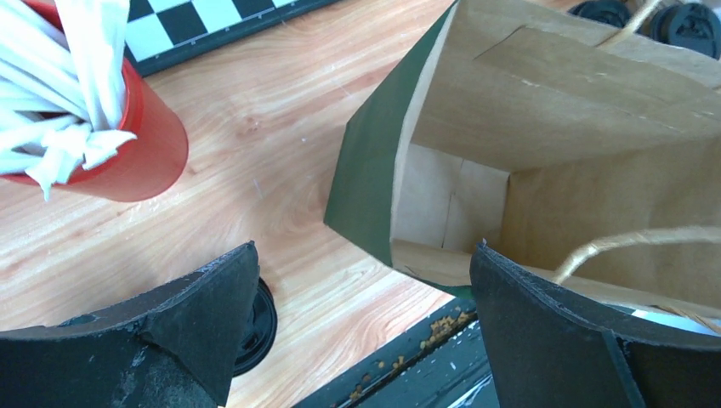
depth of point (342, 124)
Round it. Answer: 41 centimeters
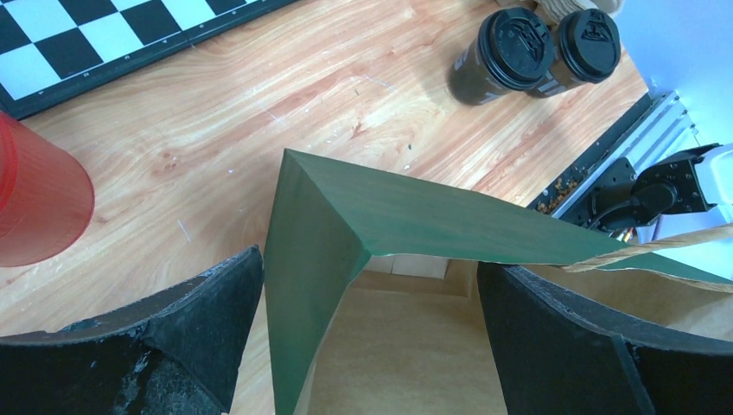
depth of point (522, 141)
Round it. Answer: 51 centimeters
